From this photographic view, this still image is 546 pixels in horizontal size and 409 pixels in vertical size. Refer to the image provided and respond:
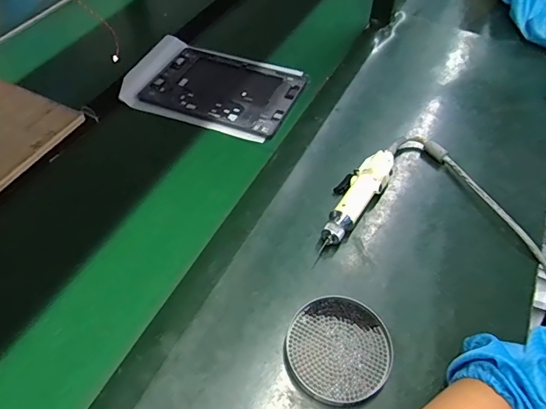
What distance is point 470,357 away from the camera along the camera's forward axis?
1.375 ft

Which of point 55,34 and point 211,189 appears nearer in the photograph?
point 211,189

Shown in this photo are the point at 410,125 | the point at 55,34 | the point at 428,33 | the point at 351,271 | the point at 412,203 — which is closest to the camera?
the point at 351,271

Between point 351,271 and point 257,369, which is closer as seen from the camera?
point 257,369

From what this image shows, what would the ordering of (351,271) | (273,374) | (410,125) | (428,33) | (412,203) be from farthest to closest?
1. (428,33)
2. (410,125)
3. (412,203)
4. (351,271)
5. (273,374)

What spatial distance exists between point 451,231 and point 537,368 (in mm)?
227

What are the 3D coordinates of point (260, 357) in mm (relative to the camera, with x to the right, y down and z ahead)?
(-14, 169, 470)

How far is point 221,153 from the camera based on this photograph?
2.193 ft

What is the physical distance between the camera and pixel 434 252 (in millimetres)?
562

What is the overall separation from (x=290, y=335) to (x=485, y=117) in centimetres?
52.7

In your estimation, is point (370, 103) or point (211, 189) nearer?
point (211, 189)

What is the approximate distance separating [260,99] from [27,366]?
1.684 feet

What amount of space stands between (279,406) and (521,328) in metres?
0.301

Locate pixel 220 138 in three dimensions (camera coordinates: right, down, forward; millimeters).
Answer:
(-84, -106, 689)

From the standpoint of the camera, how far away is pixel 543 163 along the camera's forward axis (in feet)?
2.192

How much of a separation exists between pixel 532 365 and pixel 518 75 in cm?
63.4

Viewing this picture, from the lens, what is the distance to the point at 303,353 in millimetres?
466

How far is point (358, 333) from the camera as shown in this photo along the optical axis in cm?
48.3

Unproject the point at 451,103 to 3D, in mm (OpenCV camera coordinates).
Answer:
(315, -179, 754)

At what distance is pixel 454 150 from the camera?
2.217 ft

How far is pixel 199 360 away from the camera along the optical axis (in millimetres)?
463

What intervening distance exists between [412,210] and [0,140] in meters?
0.614

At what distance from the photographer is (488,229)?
1.933 ft
